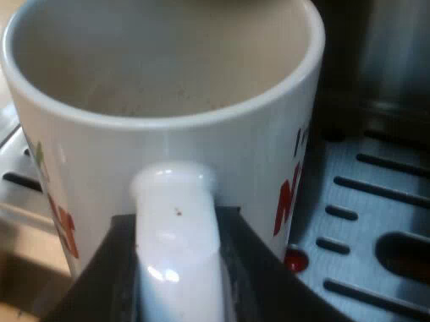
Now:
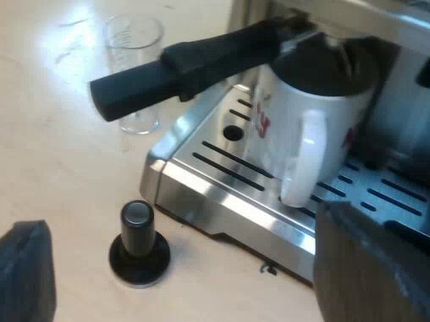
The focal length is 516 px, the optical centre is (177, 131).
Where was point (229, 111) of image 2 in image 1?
hidden
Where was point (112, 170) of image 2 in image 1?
out of view
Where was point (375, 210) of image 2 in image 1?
[355, 219]
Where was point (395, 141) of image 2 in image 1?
[368, 85]
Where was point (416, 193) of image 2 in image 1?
[426, 171]
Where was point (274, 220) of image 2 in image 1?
hidden
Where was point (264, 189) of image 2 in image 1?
hidden
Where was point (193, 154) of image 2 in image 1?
[5, 177]
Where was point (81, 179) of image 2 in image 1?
out of view
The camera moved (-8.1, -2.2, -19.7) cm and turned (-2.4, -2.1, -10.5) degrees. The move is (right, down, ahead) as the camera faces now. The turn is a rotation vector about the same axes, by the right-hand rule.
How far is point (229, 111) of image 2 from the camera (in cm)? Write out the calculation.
Match in image 1: hidden, so can't triangulate
Depth ≈ 46.1 cm
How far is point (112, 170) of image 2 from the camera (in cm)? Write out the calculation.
Match in image 1: out of view, so can't triangulate
Depth ≈ 48.2 cm
